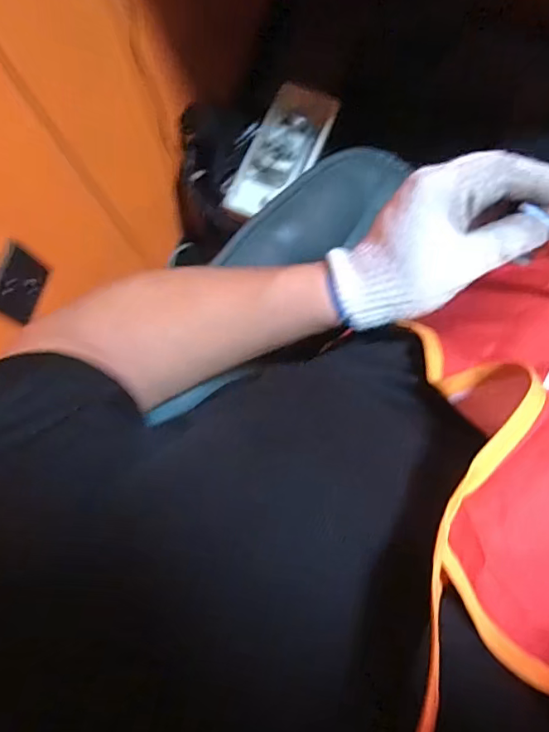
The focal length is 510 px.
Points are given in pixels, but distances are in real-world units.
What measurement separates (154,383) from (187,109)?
647 millimetres

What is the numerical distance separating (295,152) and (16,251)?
44.9cm

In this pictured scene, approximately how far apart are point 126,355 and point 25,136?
36.6 centimetres

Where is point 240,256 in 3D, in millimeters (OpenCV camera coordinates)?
(-30, -99, 481)

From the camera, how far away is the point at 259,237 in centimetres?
49.0

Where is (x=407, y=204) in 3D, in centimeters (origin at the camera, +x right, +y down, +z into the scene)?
(8.4, -10.1, 32.1)

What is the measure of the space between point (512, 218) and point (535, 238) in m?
0.019

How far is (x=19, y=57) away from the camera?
0.548m

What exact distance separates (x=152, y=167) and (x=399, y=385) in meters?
0.656

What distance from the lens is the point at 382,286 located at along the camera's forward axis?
1.101 ft

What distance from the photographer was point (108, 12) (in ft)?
2.084

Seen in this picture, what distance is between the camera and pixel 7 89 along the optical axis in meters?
0.544

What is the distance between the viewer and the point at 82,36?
0.615 m

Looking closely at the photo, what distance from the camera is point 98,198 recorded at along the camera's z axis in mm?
727

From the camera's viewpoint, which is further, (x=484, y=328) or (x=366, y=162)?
(x=366, y=162)

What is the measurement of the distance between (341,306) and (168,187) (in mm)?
636

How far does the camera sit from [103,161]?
0.712 metres

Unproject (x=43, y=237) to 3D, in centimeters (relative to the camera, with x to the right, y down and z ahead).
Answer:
(-27.2, -15.1, 64.5)

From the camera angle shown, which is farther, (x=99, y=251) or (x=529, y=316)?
(x=99, y=251)

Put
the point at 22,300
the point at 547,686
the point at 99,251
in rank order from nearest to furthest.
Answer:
the point at 547,686
the point at 22,300
the point at 99,251

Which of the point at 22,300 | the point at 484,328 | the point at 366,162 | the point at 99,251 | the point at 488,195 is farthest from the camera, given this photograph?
the point at 99,251

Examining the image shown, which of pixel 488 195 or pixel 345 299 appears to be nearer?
pixel 488 195

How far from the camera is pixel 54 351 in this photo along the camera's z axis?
34.7 cm
